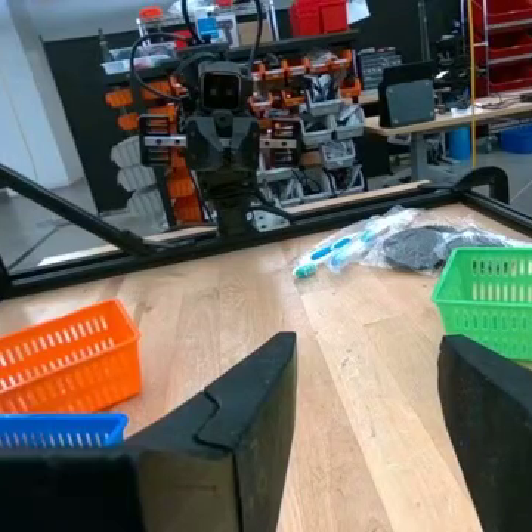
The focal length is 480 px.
Question: Regarding the picture, is the orange tray near (x=71, y=346) down or up from the blue tray near (x=15, y=430)?
a: down b: up
Answer: b

Question: As seen in the frame, on which horizontal side of the blue tray near (x=15, y=430) are the fingertips?
a: left b: right
Answer: b

Question: To be horizontally centred in the wrist-camera photo, does the orange tray near (x=71, y=346) need to move right or left?
a: left b: right
Answer: b

Question: After the gripper moves 70 centimeters in its pointing direction, are the fingertips beyond the point level with the orange tray near (x=71, y=346)?
a: No b: Yes
Answer: b

Question: Destination is the orange tray near (x=71, y=346). Moving the blue tray near (x=15, y=430) there: closer to the camera or farther from the camera?
a: farther b: closer
Answer: a

